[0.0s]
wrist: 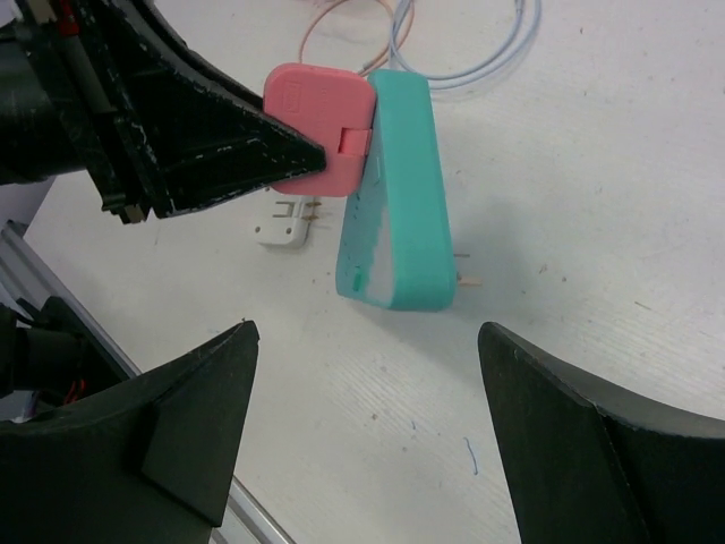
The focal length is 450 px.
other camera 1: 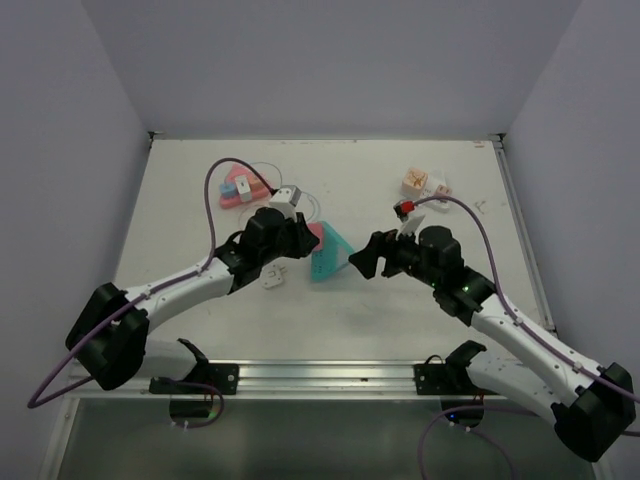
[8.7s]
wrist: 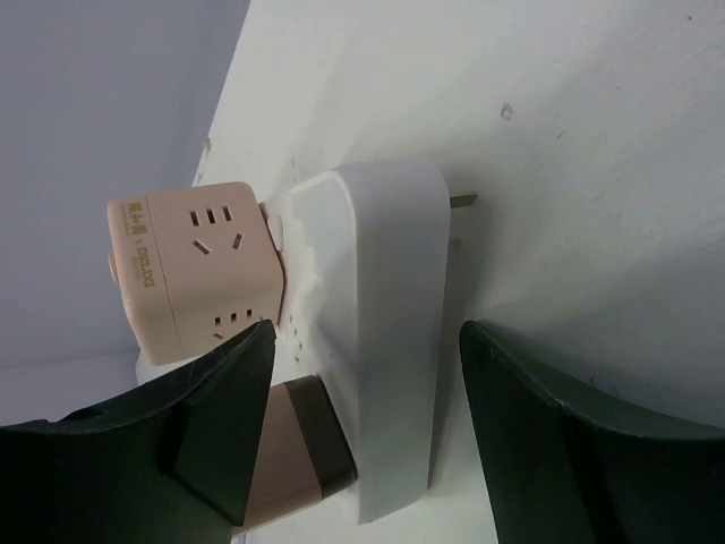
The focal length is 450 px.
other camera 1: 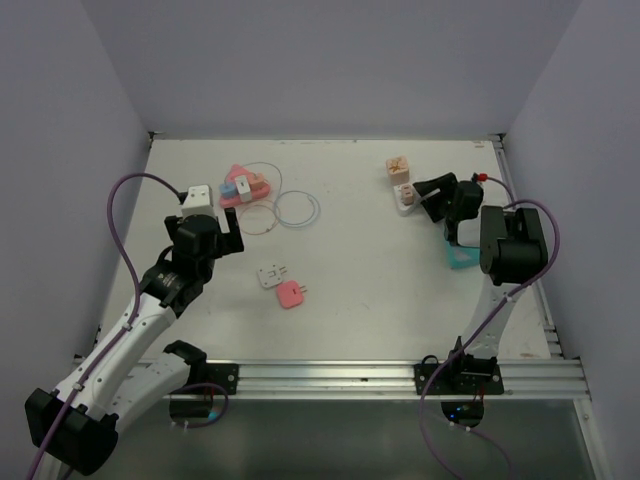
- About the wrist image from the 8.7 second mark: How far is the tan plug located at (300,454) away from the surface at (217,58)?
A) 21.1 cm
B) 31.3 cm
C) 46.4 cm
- B)
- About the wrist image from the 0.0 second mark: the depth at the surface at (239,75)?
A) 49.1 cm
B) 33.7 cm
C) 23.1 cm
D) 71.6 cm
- A)
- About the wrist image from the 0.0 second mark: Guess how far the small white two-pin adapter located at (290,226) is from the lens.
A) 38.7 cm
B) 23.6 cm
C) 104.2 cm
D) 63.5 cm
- A)
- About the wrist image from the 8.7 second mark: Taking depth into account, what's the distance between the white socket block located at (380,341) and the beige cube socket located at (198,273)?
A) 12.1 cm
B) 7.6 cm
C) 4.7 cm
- B)
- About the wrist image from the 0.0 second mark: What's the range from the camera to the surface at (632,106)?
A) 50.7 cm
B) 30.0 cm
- B)
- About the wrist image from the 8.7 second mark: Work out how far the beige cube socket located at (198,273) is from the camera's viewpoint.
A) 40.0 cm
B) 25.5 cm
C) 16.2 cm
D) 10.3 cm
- C)
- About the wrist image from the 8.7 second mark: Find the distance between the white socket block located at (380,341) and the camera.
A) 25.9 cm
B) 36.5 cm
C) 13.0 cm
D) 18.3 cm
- C)
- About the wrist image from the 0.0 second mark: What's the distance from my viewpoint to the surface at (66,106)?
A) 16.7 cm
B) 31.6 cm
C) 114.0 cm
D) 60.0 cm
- A)
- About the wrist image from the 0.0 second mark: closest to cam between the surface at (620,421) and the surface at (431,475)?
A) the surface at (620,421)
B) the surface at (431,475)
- A)
